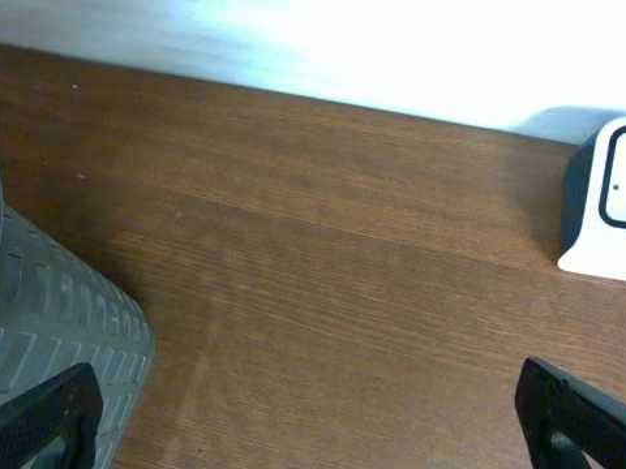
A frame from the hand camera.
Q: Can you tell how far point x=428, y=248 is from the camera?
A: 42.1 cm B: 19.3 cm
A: A
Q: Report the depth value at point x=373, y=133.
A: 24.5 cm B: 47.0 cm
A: B
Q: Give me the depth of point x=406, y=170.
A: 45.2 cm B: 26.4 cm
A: A
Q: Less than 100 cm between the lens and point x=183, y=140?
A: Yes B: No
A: A
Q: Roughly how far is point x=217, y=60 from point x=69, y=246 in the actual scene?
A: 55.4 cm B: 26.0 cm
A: B
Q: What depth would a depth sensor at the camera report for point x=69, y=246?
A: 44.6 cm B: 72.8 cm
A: A
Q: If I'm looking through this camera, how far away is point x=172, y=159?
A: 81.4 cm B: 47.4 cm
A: B
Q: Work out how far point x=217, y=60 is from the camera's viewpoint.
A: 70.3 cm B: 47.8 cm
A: B
